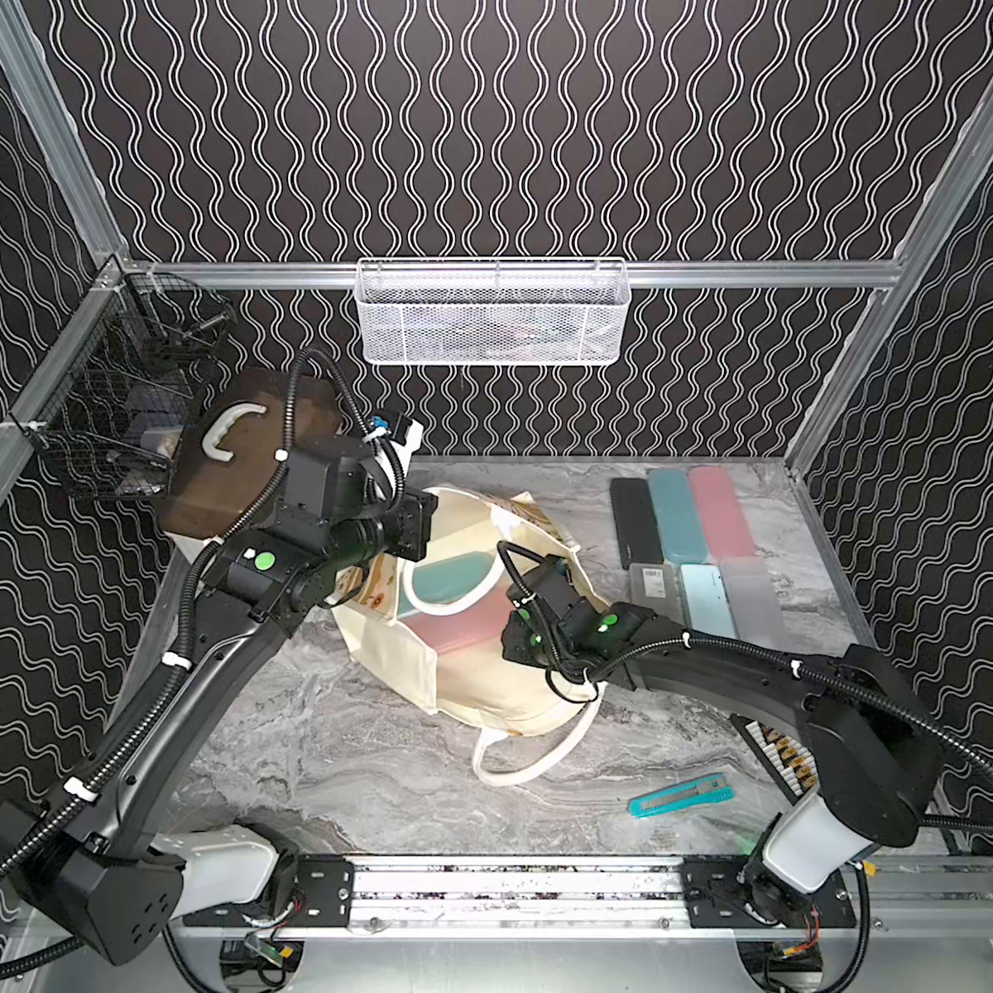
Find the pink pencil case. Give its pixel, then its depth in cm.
(728, 533), 112.0 cm
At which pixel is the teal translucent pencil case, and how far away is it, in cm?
(683, 539), 109.0 cm
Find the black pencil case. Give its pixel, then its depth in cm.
(638, 530), 111.9 cm
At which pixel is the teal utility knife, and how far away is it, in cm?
(693, 792), 83.4 cm
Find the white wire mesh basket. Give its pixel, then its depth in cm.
(403, 310), 86.4 cm
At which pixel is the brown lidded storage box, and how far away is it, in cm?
(245, 425), 101.1 cm
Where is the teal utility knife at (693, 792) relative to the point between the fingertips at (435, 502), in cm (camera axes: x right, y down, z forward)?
34.1, 38.7, 11.6
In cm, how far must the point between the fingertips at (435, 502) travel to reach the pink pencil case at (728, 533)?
65.0
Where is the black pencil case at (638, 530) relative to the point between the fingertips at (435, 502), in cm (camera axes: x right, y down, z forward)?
34.5, 3.5, 40.1
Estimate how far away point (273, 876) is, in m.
0.650
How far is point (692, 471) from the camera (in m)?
1.195
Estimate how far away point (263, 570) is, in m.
0.478
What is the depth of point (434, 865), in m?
0.787
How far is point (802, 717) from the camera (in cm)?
47.2
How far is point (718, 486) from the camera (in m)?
1.178
